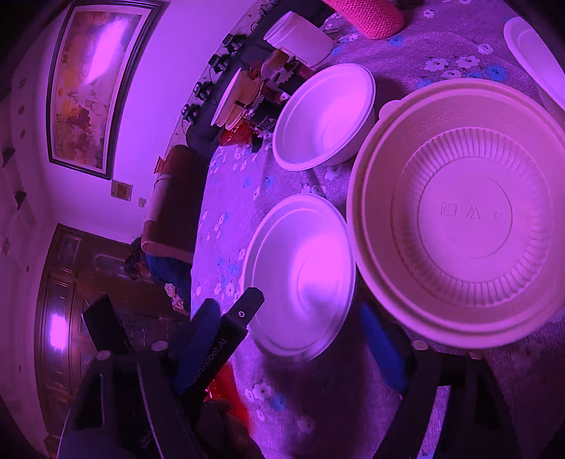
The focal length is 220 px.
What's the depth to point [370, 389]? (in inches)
The depth is 4.8 inches.
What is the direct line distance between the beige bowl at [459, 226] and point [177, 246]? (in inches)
It comes to 56.9 inches.
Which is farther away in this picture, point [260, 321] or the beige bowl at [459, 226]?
point [260, 321]
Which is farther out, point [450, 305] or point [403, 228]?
Point [403, 228] is the more distant one.
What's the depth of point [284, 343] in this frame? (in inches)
That's 6.2 inches.
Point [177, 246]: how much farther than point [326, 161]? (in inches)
Point [177, 246] sits 43.9 inches further back.
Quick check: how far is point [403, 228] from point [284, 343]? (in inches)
The distance is about 4.8 inches.
